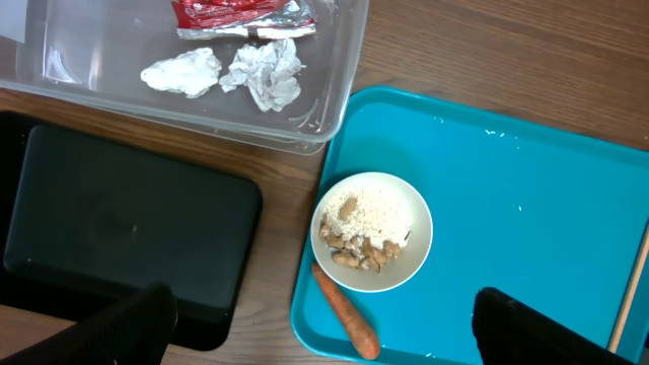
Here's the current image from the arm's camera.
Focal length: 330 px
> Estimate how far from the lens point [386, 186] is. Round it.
34 cm
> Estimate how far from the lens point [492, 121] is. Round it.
35 cm
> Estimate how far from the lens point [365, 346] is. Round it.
35 cm
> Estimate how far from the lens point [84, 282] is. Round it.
36 cm
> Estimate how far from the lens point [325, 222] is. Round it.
35 cm
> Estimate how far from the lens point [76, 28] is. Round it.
33 cm
